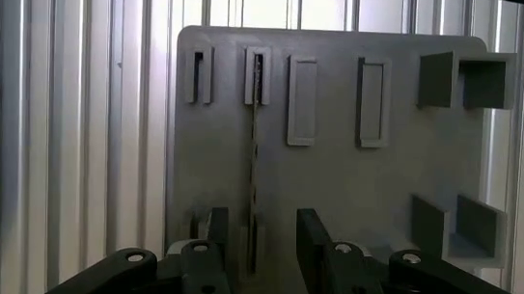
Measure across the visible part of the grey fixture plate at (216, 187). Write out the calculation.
True span ~ 21.2 cm
Opposite edges: (168, 170), (479, 182)
Span in the image = sqrt((479 - 168)**2 + (182 - 170)**2) = 311 px
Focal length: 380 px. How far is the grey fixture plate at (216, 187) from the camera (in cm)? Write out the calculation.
Depth = focal length * true span / span in the image = 380 * 21.2 / 311 = 25.9 cm
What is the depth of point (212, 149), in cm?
25.1
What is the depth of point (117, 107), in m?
0.259
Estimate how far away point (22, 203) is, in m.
0.257
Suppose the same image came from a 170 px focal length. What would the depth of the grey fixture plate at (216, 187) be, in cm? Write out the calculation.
Depth = focal length * true span / span in the image = 170 * 21.2 / 311 = 11.6 cm
